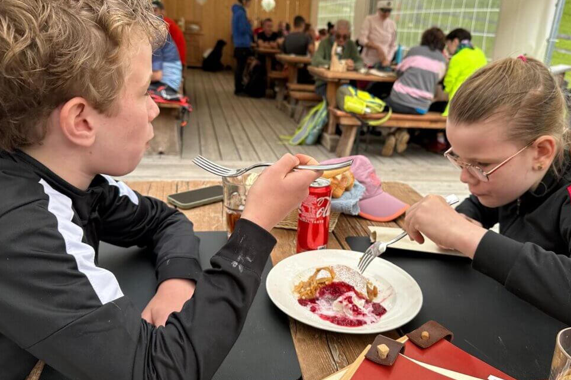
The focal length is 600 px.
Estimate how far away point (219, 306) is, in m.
0.647
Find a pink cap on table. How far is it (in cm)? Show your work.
Location: (373, 192)
Edge pixels: (348, 156), (392, 220)
Apparent span = √((392 − 348)² + (220 − 156)²) = 78 px
Real span ≈ 15.4 cm
Distance from the camera = focal length × real span / apparent span = 600 × 15.4 / 78 = 118.5 cm
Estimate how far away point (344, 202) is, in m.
1.097
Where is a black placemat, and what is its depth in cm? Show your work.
Location: (240, 363)
Edge pixels: (45, 365), (290, 335)
Apparent span = √((290 − 45)² + (365 − 335)²) = 247 px
Real span ≈ 29.6 cm
Distance from the camera = focal length × real span / apparent span = 600 × 29.6 / 247 = 71.9 cm
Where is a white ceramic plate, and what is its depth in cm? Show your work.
Location: (375, 273)
Edge pixels: (267, 279), (422, 299)
Apparent span = √((422 − 267)² + (299 − 279)²) = 156 px
Real span ≈ 21.9 cm
Distance from the camera = focal length × real span / apparent span = 600 × 21.9 / 156 = 84.2 cm
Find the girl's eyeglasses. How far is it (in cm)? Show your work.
Location: (477, 168)
Edge pixels: (449, 162), (533, 143)
Apparent span = √((533 − 449)² + (162 − 143)²) = 86 px
Real span ≈ 13.6 cm
Distance from the camera = focal length × real span / apparent span = 600 × 13.6 / 86 = 94.9 cm
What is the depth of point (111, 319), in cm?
60.7
